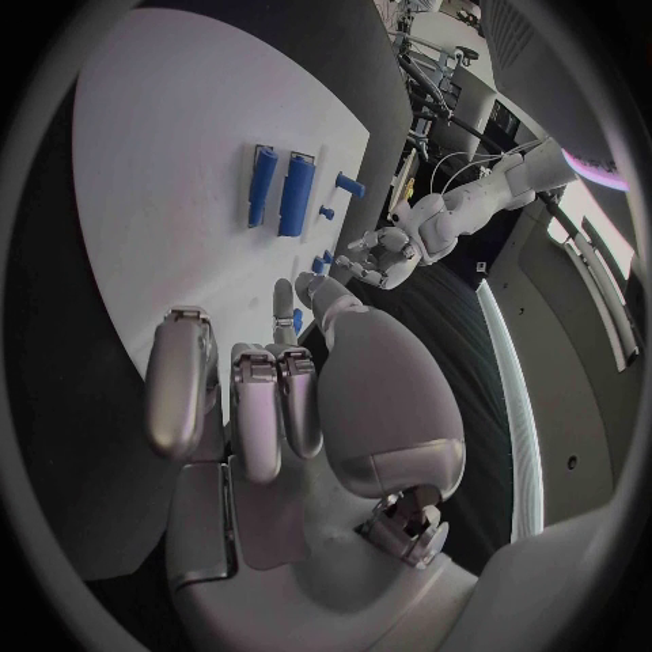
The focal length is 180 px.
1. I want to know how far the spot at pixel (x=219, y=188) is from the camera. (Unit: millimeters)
107 millimeters
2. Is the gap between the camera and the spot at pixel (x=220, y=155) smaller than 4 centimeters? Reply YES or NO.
NO
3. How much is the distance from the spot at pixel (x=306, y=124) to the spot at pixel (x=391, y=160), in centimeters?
49.6 centimeters
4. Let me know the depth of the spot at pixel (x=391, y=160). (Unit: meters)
0.478 meters
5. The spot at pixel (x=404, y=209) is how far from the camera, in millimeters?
335 millimeters
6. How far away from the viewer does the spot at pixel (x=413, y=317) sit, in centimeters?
122.6 centimeters
